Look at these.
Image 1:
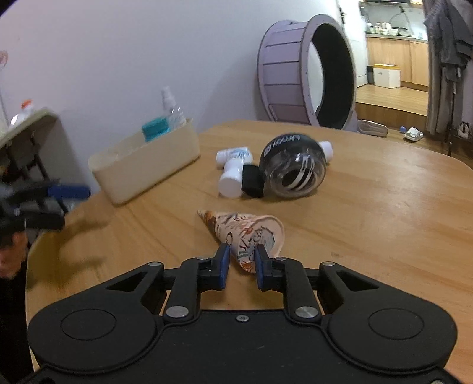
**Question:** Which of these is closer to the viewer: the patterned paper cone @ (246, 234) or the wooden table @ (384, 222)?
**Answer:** patterned paper cone

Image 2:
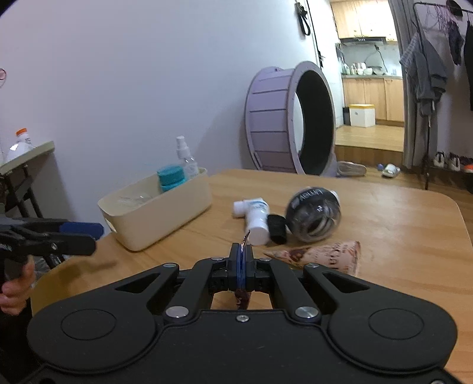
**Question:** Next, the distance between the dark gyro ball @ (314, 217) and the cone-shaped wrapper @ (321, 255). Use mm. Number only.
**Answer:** 55

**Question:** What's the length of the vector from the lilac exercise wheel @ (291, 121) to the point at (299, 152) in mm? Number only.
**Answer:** 732

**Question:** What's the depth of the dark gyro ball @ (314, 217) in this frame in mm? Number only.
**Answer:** 247

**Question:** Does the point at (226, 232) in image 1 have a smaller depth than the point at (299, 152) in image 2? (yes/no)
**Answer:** yes

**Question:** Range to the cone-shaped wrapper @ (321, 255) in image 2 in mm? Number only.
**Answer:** 205

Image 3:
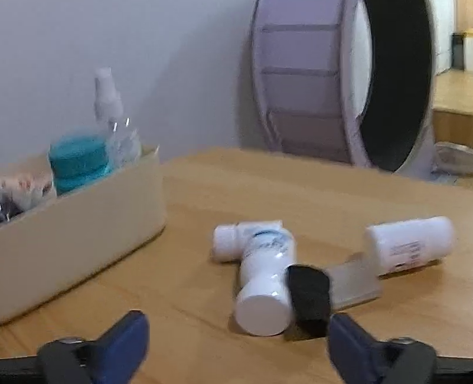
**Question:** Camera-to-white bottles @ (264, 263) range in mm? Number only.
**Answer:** 260

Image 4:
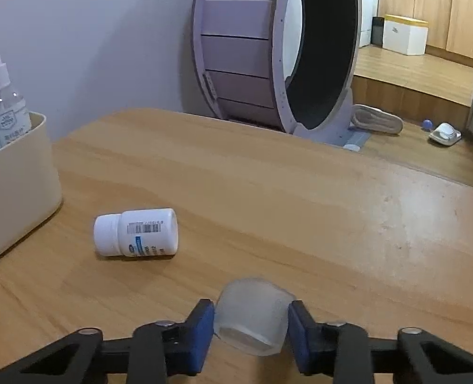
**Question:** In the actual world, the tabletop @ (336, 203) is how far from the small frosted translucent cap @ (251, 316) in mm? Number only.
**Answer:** 137

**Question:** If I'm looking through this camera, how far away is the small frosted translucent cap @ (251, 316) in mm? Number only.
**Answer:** 133

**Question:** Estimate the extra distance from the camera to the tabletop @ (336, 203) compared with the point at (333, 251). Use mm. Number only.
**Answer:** 41

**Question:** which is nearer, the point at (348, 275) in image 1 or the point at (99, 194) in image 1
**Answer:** point at (348, 275) in image 1

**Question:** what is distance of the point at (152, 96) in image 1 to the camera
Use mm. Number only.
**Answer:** 844

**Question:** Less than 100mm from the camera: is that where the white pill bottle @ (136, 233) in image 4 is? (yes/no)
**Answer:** no

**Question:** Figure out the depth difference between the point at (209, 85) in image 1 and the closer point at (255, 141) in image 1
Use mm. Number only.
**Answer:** 612

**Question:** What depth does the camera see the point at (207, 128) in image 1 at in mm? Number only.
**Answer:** 1098

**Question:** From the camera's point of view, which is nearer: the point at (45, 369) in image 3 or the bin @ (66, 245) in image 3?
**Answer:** point at (45, 369) in image 3

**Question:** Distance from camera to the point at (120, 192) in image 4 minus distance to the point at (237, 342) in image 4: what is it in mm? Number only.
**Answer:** 131

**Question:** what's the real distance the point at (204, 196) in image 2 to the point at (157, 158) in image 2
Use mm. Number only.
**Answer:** 678

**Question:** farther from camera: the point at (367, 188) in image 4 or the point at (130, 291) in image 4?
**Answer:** point at (367, 188) in image 4

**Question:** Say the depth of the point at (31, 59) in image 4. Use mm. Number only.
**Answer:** 716

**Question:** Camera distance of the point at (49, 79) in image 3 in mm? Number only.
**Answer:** 872

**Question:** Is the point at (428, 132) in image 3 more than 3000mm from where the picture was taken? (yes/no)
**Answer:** no

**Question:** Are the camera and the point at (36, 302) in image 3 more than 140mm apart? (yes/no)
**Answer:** yes

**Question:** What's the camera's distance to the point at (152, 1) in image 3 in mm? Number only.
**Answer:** 1020

